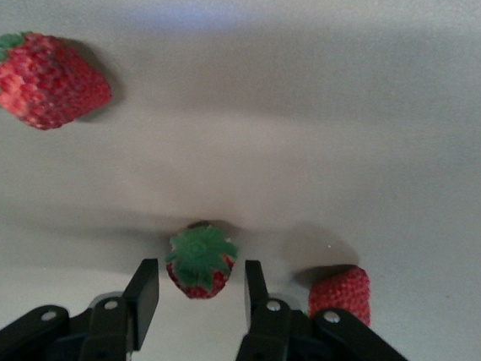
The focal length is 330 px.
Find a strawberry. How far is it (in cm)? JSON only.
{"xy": [38, 78], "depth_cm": 10.3}
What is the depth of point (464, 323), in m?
0.19
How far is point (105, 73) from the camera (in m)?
0.13
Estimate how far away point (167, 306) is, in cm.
18.3
